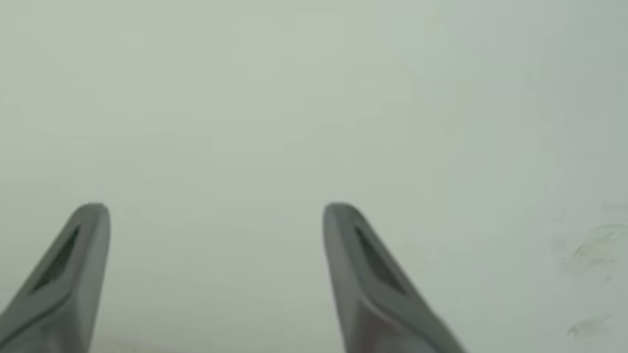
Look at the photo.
The z-distance from the camera to the spot at pixel <626, 308> is 0.68 m.
The distance of the spot at pixel <520, 274> from the spot at pixel <426, 70> is about 0.26 m.
The camera is separated from the spot at pixel <426, 70> by 0.62 m.
